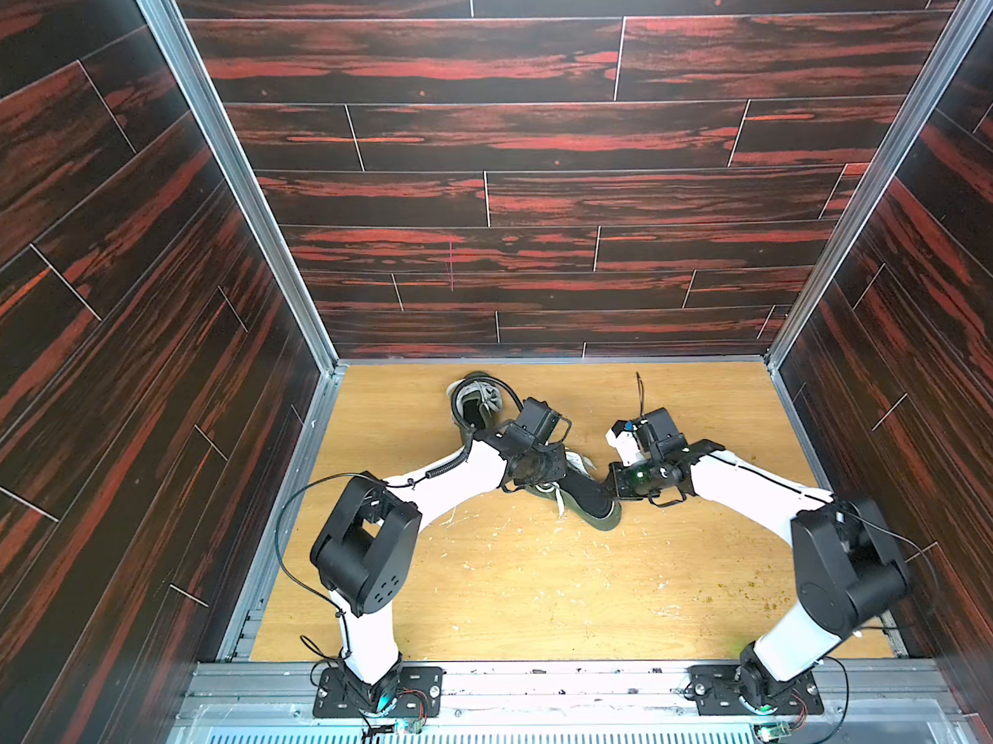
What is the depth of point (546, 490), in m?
0.905
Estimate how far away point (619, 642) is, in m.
0.805
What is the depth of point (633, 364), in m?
1.226
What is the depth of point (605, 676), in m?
0.780
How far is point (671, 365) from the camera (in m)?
1.227
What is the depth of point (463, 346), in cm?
121.0
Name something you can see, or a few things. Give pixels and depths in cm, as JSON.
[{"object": "aluminium front rail", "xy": [653, 691], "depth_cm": 76.5}]
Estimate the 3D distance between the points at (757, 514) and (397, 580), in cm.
42.6
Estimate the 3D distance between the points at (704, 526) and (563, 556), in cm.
29.7
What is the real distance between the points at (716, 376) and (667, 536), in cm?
48.2
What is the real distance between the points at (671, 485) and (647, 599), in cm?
29.1
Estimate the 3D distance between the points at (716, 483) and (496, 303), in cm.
68.6
